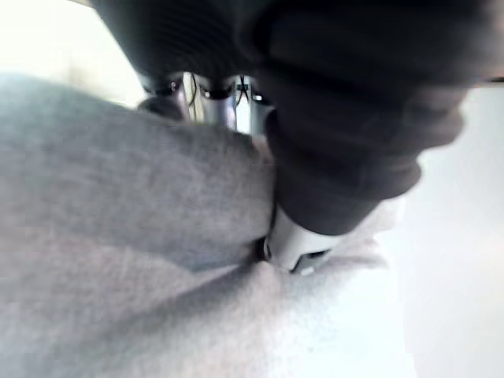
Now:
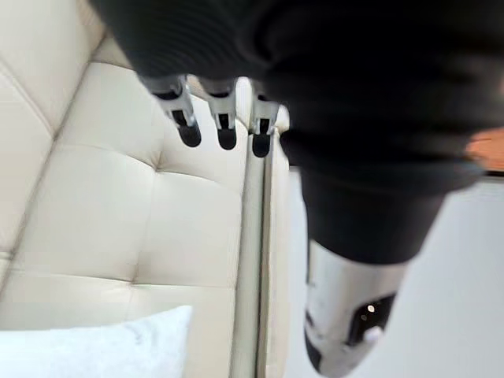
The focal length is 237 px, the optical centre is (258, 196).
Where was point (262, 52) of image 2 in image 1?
on the gripper
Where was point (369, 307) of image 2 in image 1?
on the gripper
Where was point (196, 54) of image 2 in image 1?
on the gripper
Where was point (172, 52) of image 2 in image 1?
on the gripper
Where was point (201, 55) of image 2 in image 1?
on the gripper
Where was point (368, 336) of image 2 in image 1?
on the gripper
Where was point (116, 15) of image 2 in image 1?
on the gripper
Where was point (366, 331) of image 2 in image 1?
on the gripper
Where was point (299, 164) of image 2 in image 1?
on the gripper
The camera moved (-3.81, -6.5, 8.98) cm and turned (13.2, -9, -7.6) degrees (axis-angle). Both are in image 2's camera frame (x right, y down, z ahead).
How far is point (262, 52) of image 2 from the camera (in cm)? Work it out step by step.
Same point in image 1: it moves with the camera, so can't triangulate
Estimated depth ≈ 4.9 cm
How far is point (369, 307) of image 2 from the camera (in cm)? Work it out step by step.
Same point in image 1: it moves with the camera, so can't triangulate
Estimated depth ≈ 6.6 cm
